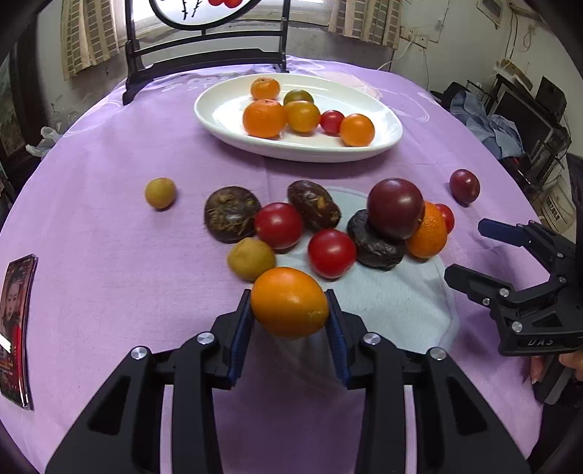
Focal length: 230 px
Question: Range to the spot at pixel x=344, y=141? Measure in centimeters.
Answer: Depth: 22.0 centimeters.

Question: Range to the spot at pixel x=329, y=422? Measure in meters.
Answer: It's roughly 0.092 meters from the lens.

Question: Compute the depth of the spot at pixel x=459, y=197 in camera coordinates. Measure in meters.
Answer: 0.207 meters or so.

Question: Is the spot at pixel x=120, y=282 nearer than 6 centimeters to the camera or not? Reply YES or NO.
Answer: NO

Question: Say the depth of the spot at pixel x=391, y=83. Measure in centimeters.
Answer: I'd estimate 44.2 centimeters.

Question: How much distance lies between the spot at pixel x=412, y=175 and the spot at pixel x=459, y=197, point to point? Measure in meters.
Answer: Around 0.064 meters.

